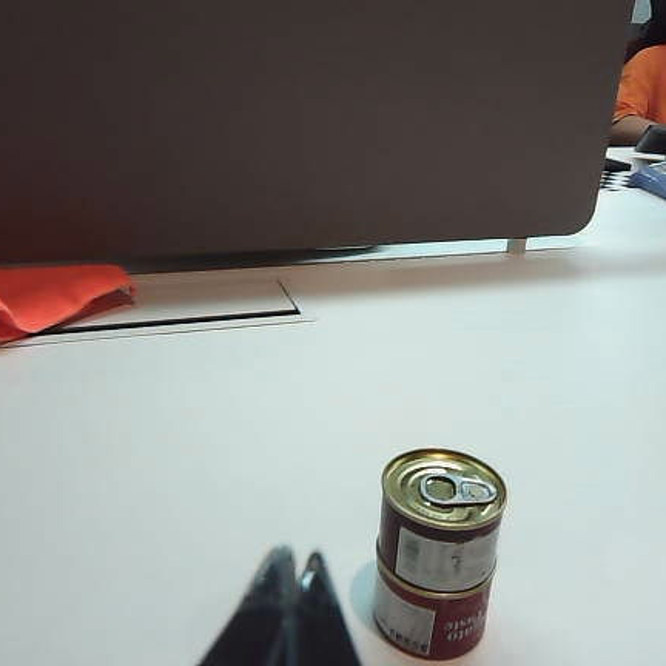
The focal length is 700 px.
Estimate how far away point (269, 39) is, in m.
0.663
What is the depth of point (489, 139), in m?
0.786
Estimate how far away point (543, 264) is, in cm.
83.7
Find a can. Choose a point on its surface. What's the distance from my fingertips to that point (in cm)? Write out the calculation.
Where the fingertips would meet: at (297, 578), depth ≈ 9.5 cm
Can: at (443, 495), depth ≈ 29.9 cm
Forward = object depth - fingertip depth = 29.9 - 9.5 = 20.4 cm
Right of the fingertips ≈ 4.2 cm
Down from the fingertips ≈ 4.7 cm
Straight-line distance = sqrt(forward^2 + right^2 + down^2) = sqrt(20.4^2 + 4.2^2 + 4.7^2) = 21.4 cm
